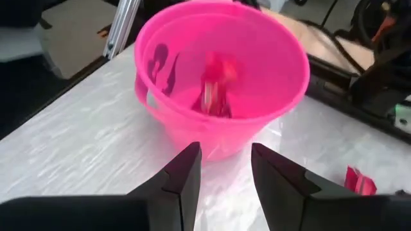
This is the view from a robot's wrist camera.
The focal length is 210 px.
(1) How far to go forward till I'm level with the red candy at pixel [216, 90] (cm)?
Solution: Approximately 15.2 cm
